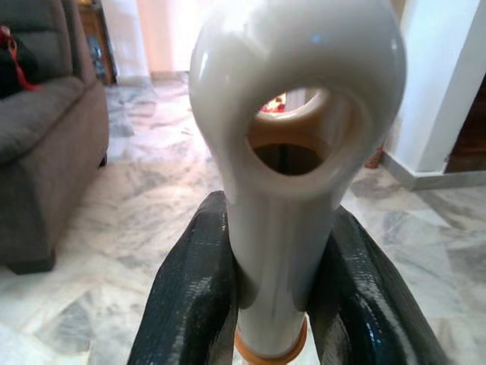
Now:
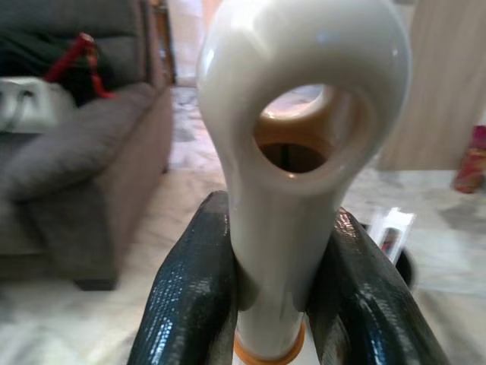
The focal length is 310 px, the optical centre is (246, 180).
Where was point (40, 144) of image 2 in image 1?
out of view
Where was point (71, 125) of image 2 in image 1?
out of view
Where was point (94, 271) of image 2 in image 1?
[27, 251]
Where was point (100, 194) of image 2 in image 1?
[28, 175]
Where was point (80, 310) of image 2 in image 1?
[14, 292]
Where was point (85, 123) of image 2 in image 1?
[8, 111]
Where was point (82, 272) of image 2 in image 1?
[15, 254]
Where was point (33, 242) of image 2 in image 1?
out of view
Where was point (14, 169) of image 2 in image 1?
out of view
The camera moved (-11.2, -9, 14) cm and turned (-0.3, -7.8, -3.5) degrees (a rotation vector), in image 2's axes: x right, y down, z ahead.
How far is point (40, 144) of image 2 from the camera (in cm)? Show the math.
Match in image 1: out of view, so can't triangulate
Depth ≈ 80.7 cm
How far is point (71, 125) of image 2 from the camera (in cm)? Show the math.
Match in image 1: out of view, so can't triangulate
Depth ≈ 84.7 cm
